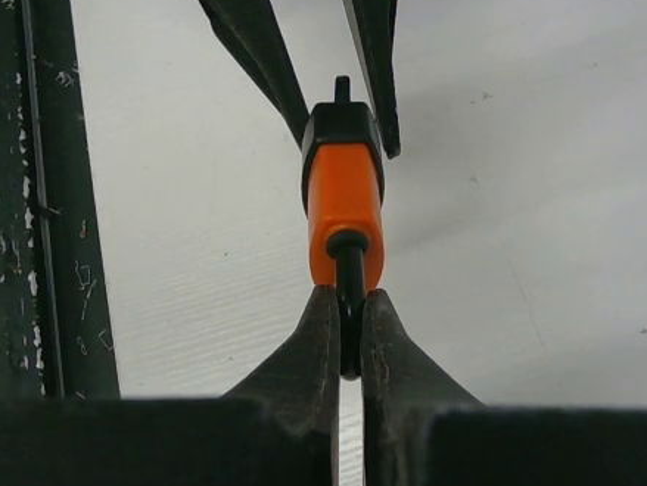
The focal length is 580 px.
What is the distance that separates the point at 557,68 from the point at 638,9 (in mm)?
75

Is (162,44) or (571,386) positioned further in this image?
(162,44)

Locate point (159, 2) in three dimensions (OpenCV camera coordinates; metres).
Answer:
(-0.123, -0.182, 0.438)

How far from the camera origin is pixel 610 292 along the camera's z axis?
31.7 cm

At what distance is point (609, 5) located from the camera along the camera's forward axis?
380 mm

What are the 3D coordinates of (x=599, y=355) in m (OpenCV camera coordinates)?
(0.151, 0.062, 0.307)

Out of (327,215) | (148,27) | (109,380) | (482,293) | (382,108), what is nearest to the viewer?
(327,215)

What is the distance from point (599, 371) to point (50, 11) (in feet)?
1.544

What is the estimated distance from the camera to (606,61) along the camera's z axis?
14.42 inches

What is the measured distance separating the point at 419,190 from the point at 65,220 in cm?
24.2

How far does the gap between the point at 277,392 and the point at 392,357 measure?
0.075 ft

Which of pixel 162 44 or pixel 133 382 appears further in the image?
pixel 162 44

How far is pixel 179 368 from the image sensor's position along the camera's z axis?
342mm

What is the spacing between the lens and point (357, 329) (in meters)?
0.112

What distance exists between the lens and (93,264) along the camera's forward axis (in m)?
0.390

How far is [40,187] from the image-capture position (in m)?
0.409

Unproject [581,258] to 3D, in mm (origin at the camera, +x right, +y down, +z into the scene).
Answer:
(150, 9, 326)

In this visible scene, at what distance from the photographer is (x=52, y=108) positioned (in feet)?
1.419

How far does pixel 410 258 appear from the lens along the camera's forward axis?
0.342 metres

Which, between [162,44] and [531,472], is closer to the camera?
[531,472]

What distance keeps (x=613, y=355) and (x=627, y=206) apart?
0.295ft

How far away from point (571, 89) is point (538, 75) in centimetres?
2.3

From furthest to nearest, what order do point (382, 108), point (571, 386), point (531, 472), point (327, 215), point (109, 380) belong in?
point (109, 380) > point (571, 386) > point (382, 108) > point (327, 215) > point (531, 472)
